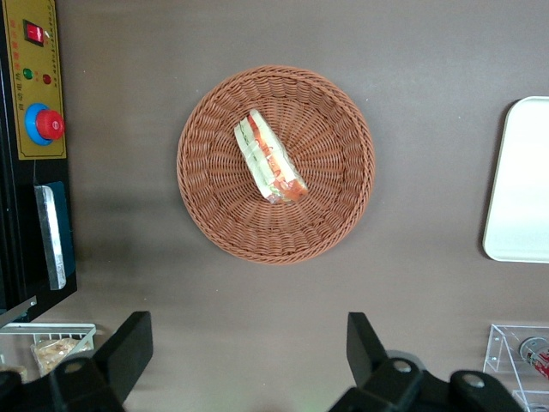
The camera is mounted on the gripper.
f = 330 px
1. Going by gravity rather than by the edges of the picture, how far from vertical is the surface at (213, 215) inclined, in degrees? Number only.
33
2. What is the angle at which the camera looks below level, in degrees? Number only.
78
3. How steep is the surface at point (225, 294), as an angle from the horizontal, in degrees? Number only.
0
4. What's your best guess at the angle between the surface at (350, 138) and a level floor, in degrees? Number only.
61
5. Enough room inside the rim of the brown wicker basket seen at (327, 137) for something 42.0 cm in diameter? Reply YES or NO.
NO.
